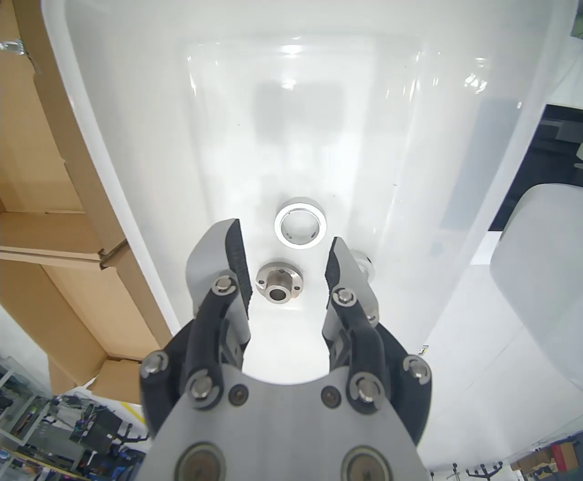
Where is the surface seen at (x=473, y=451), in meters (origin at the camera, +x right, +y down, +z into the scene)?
(2.507, 2.746, 2.501)

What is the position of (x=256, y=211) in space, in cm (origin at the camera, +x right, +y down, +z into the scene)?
(-2.7, -3.2, 21.5)

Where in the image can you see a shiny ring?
(299, 222)

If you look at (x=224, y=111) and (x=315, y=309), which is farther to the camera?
(x=315, y=309)

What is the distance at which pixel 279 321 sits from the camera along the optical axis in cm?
30.2

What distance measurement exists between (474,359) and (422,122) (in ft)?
6.264

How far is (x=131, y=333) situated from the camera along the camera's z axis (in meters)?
0.352

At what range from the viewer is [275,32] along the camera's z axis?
0.463 ft

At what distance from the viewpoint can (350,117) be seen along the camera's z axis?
0.165 m

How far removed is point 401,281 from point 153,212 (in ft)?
0.923

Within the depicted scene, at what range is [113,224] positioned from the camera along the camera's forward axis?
18.1 centimetres

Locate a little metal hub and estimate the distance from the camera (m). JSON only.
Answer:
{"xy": [278, 284], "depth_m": 0.235}

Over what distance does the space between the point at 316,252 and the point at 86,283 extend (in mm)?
323

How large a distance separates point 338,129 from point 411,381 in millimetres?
170

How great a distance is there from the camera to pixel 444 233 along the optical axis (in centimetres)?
21.0

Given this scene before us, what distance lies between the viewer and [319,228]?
213mm

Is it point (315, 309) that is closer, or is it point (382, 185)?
point (382, 185)

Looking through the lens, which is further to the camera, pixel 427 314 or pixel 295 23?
pixel 427 314

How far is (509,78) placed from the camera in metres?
0.139

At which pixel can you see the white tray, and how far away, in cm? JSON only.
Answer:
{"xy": [319, 114], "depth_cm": 16.6}
